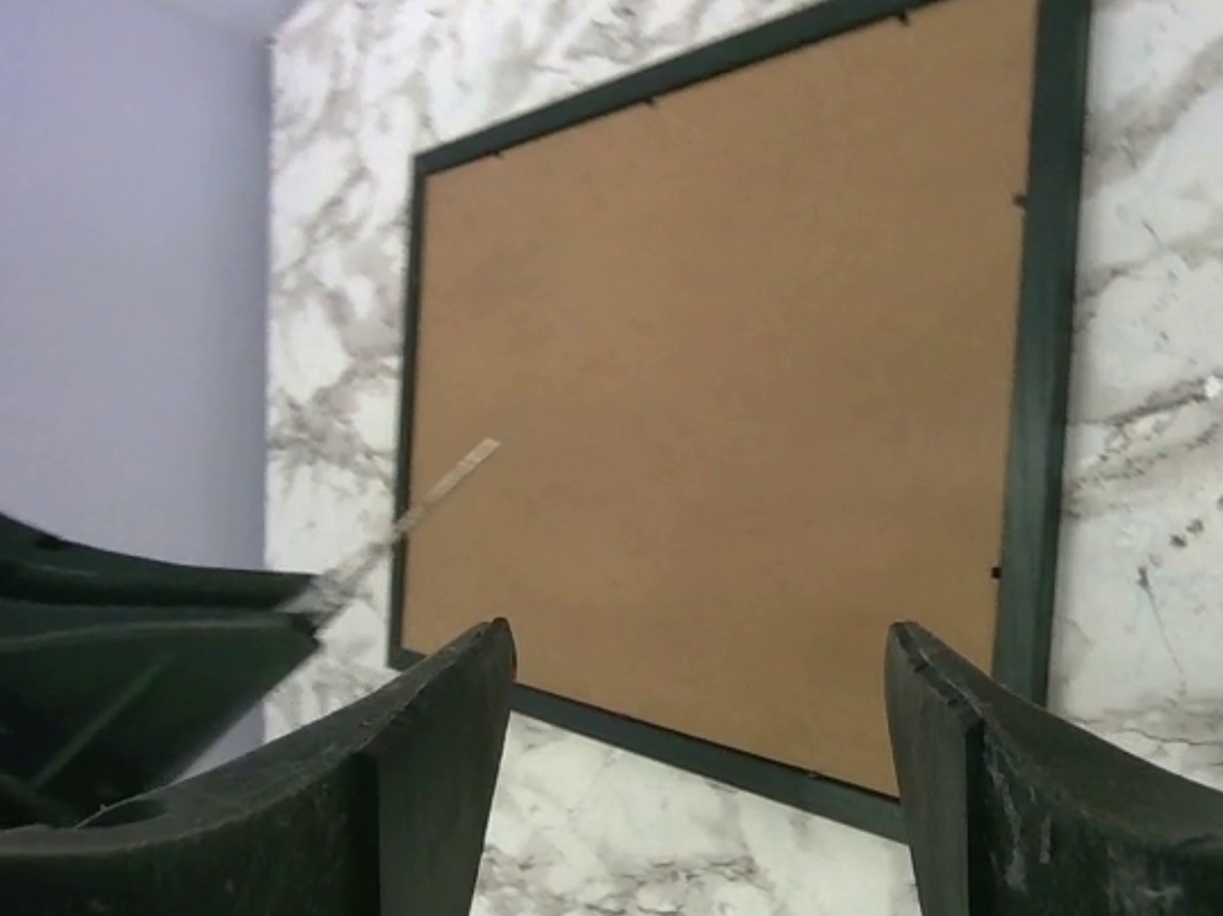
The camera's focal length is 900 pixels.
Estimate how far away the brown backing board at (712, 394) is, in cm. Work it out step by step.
Real span: about 30.5 cm
Edge pixels: (692, 734), (732, 72)
Span in the image = sqrt((732 - 692)^2 + (734 - 72)^2) = 663 px
Distance = focal length * real span / span in the image = 900 * 30.5 / 663 = 41.4 cm
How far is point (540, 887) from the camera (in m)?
0.504
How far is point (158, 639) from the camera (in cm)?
22.3
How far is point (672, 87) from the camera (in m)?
0.428
